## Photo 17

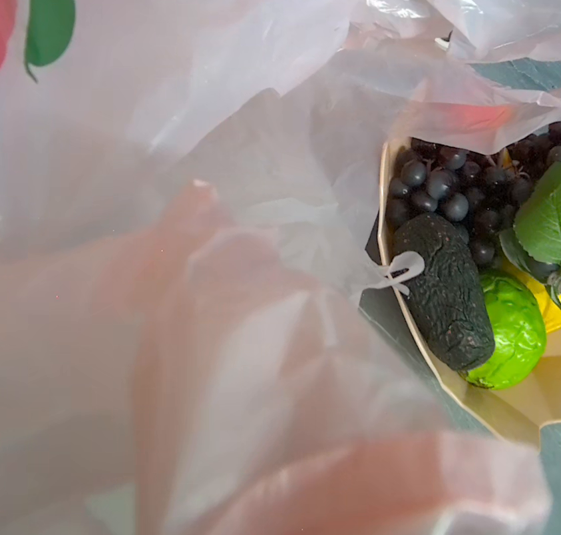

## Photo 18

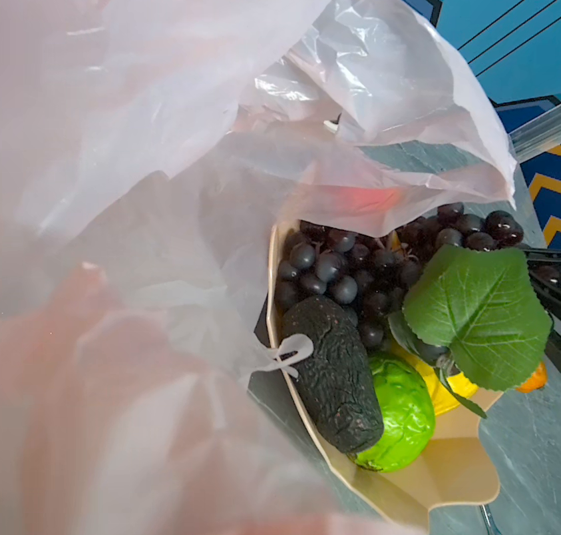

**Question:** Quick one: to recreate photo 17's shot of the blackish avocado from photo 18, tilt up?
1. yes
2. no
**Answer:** 2. no

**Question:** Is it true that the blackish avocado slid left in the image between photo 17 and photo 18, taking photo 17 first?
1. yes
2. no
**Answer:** 1. yes

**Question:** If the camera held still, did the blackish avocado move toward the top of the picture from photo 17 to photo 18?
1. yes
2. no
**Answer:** 2. no

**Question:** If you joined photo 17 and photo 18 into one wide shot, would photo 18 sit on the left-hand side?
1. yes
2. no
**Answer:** 2. no

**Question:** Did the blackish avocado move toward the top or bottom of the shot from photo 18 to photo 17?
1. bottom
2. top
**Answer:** 2. top

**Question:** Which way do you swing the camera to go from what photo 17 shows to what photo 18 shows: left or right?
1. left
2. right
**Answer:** 2. right

